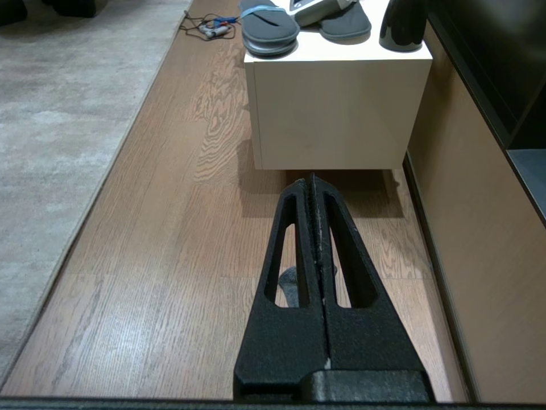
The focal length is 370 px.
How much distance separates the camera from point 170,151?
1184 millimetres

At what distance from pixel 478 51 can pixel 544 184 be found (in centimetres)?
33.0

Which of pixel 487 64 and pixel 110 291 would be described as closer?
pixel 487 64

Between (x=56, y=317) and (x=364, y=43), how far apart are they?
0.902 metres

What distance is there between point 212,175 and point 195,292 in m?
0.389

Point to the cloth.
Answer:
(289, 282)

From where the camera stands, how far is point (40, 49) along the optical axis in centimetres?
167.3

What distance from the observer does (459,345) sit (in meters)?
0.723

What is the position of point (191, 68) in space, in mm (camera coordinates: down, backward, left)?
(-573, -1533, 342)

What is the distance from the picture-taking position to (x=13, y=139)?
124.4 cm

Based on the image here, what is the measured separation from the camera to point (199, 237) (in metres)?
0.952

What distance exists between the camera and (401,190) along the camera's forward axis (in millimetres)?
1037

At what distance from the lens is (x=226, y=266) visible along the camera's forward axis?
890 mm

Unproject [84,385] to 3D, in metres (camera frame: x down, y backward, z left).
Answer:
(0.355, -0.722, 0.371)

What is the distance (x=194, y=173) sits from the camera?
1112 millimetres

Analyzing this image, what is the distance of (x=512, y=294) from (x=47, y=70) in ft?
5.879

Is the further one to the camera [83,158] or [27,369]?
[83,158]

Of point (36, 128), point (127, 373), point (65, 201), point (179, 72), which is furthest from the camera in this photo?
point (179, 72)
